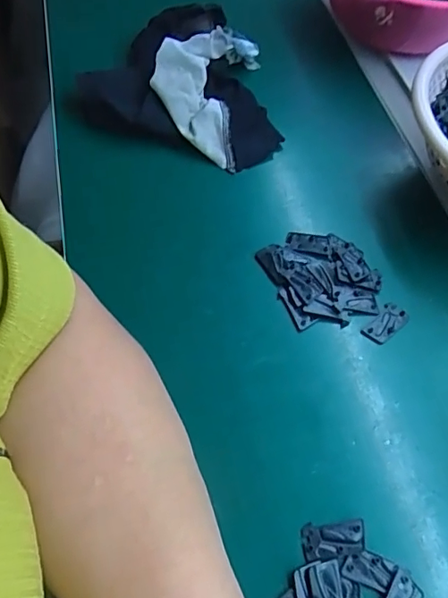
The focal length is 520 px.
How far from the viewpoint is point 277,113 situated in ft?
1.483

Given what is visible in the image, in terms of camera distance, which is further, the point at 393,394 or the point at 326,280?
the point at 326,280

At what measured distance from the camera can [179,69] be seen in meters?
0.423

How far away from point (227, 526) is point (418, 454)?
122mm

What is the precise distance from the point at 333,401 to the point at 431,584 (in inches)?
4.25

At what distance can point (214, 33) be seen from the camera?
432mm

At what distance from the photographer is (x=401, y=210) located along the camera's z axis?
407mm

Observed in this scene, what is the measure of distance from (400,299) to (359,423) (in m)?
0.097

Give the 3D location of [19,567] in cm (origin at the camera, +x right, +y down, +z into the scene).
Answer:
(-7.8, 10.2, 20.6)

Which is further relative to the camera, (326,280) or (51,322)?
(326,280)

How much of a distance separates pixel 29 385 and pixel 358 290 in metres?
0.224

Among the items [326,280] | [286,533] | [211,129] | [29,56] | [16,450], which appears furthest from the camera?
[29,56]

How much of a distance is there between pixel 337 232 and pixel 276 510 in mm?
204

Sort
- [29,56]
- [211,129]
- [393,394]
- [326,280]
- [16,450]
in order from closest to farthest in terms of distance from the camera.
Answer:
[16,450]
[393,394]
[326,280]
[211,129]
[29,56]

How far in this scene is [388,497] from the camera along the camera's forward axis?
0.981ft

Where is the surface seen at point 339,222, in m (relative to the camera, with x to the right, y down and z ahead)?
(0.091, -0.061, 0.401)

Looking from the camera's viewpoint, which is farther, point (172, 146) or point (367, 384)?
point (172, 146)

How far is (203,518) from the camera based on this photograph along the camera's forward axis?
24.7 centimetres

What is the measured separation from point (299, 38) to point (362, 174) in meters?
0.208

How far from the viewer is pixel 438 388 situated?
0.337 m

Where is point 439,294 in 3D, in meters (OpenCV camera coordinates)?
(0.157, -0.003, 0.367)

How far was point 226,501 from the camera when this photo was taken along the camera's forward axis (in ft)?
0.996

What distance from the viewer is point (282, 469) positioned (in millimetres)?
310
